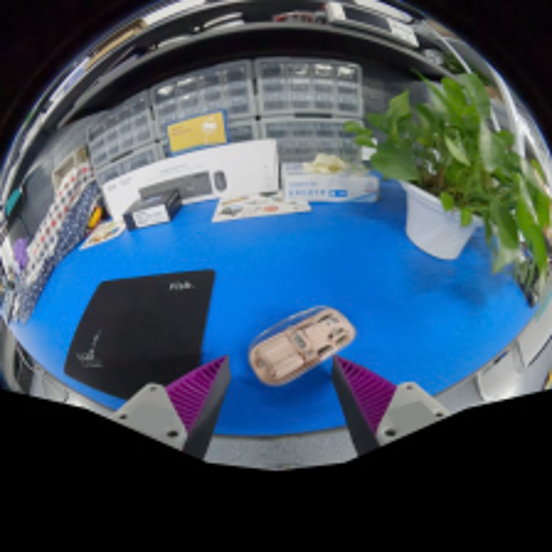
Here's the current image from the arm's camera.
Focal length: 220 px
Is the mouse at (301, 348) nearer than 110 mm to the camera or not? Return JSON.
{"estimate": false}

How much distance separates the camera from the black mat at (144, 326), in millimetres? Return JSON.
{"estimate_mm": 242}

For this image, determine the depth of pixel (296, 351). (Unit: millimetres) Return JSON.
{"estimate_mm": 196}

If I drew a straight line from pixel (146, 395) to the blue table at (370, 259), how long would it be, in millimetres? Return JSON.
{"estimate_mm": 322}

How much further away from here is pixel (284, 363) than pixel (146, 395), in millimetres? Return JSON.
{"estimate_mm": 107}

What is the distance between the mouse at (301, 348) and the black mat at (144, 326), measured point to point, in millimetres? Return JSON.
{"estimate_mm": 205}

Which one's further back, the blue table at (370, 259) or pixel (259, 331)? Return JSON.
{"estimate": "blue table at (370, 259)"}

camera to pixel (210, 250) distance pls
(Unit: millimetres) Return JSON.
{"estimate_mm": 360}

